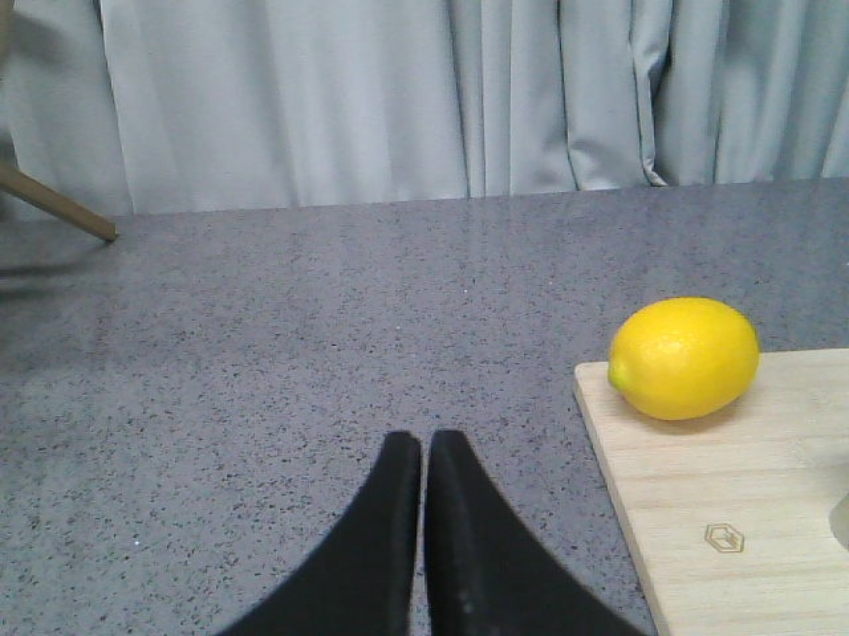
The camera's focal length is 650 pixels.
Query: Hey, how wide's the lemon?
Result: 7.9 cm.
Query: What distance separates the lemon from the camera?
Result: 34.1 cm.
